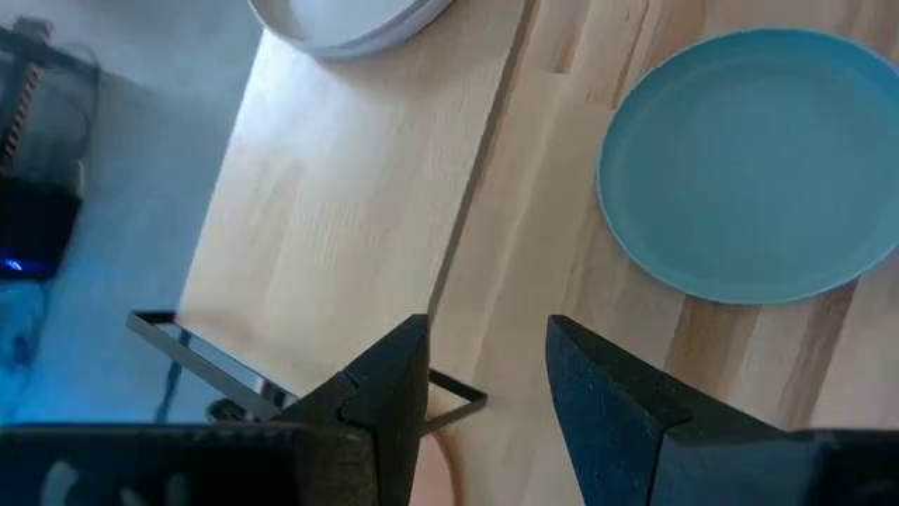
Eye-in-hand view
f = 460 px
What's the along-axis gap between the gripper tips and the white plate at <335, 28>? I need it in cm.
20.6 centimeters
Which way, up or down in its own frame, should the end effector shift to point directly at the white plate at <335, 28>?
Up
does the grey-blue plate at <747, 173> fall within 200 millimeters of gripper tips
Nope
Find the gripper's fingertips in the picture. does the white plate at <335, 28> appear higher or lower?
Higher
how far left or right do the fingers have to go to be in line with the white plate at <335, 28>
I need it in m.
Left: 0.082 meters
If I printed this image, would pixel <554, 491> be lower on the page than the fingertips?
Yep
